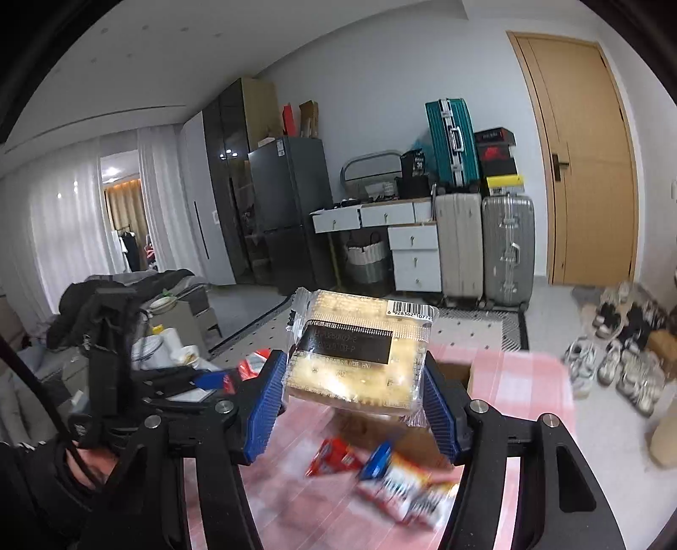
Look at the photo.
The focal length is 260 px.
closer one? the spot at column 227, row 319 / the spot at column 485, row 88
spot at column 485, row 88

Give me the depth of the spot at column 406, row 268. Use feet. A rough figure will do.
6

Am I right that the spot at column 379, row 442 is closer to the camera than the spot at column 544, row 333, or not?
Yep.

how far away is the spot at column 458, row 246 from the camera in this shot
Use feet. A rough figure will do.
5

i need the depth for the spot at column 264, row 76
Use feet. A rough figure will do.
7

